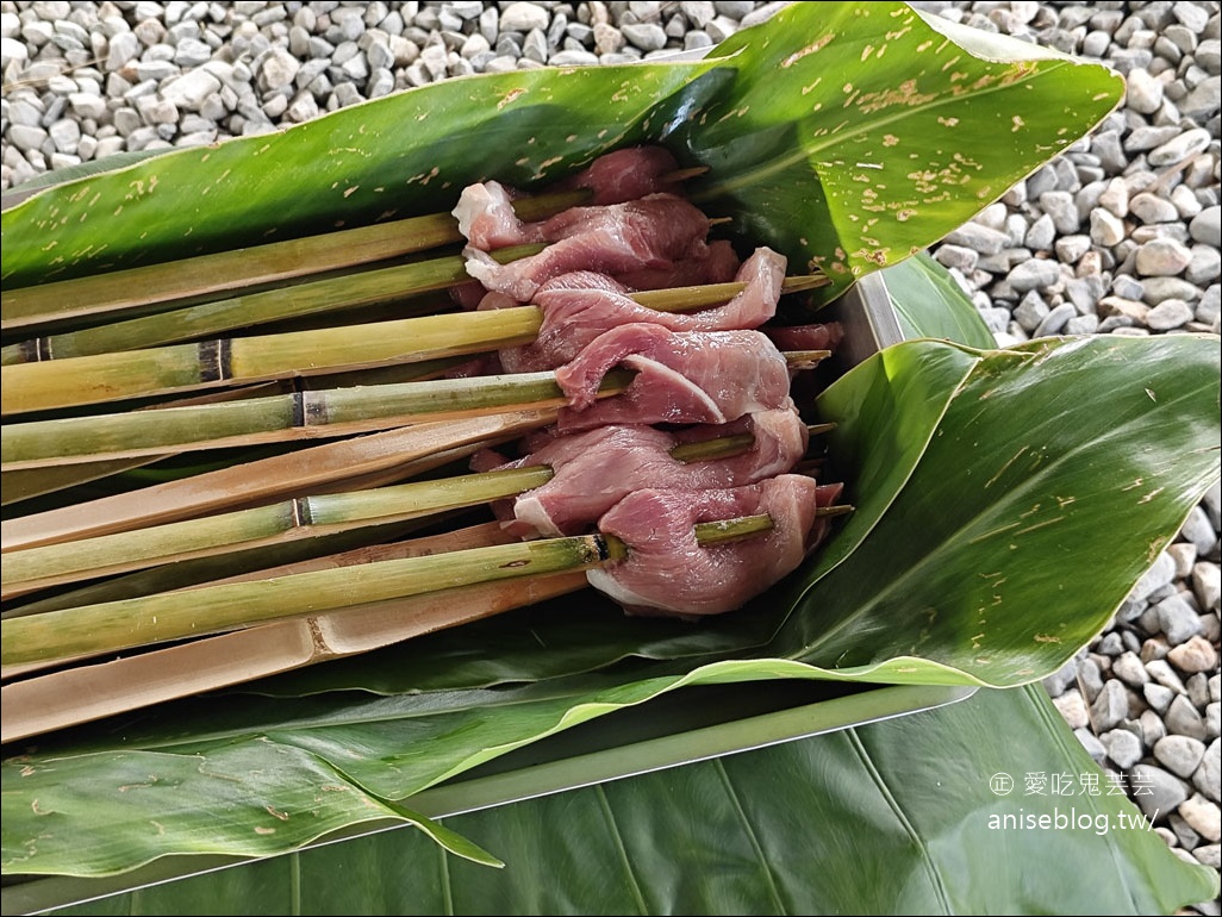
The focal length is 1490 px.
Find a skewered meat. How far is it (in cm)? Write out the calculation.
Pixel: (641, 462)
Edges: (499, 513), (804, 432)
Apparent span = sqrt((804 - 499)^2 + (513 - 432)^2) = 316 px
Real span ≈ 11.0 cm
Distance from the camera = focal length * real span / apparent span = 1490 * 11.0 / 316 = 51.9 cm
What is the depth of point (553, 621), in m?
0.534
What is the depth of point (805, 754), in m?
0.528
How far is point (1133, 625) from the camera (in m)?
0.685
